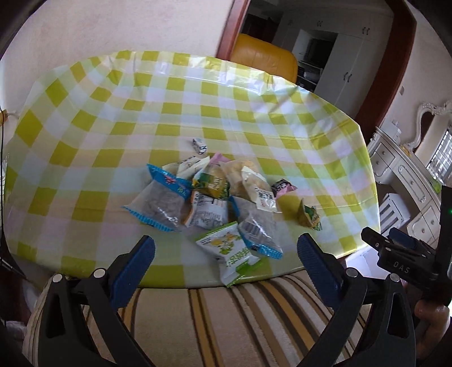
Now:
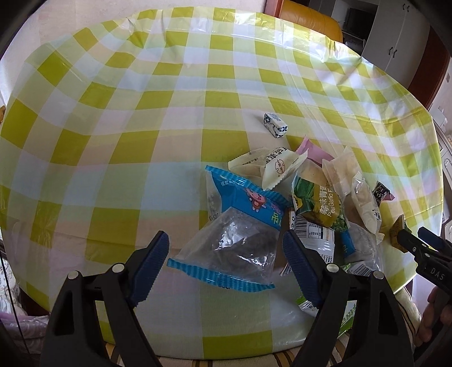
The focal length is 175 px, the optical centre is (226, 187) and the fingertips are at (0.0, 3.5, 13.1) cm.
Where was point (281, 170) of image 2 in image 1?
[188, 167]
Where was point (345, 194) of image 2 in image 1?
[236, 181]
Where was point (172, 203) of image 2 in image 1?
[128, 189]
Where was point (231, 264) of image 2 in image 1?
[153, 210]
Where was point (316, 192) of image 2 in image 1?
[211, 179]
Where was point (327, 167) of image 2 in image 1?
[223, 166]
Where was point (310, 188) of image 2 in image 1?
[207, 177]
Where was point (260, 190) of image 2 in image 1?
[174, 176]
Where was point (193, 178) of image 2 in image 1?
[142, 176]
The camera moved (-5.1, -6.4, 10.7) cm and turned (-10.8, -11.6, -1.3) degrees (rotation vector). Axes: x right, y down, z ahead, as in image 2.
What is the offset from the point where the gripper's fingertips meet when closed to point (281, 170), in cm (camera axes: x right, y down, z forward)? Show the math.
Match in image 1: (188, 167)
Lens distortion: small
With the camera's turn undone = (188, 167) rotated by (10.8, 11.6, 1.3) degrees = (224, 133)
Disparity in x = 224 - 281 = -57 px
Pixels from centre = 224 - 226 = -2 px
Depth = (focal length * move right - pixels from centre * move ahead) / disparity = (175 * (-5.1) - (-2) * 10.7) / (-57) = (-892.5 - (-21.4)) / (-57) = -871.1 / (-57) = 15.3 cm
Right of the camera: about 5.0 cm
Down from the camera: about -1.6 cm
Offset = (right, down, depth) - fingertips = (5.0, -1.6, 15.3) - (0.0, 3.5, 13.1) = (5.0, -5.1, 2.2) cm
Between the fingers? no
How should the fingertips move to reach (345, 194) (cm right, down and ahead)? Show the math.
Match in image 1: (236, 181)
Lens distortion: too large to triangulate
Depth: about 14.7 cm
Right of the camera: about 12.0 cm
Down from the camera: about 0.7 cm
Offset = (right, down, depth) - fingertips = (12.0, 0.7, 14.7) - (0.0, 3.5, 13.1) = (12.0, -2.8, 1.6) cm
Between the fingers? no
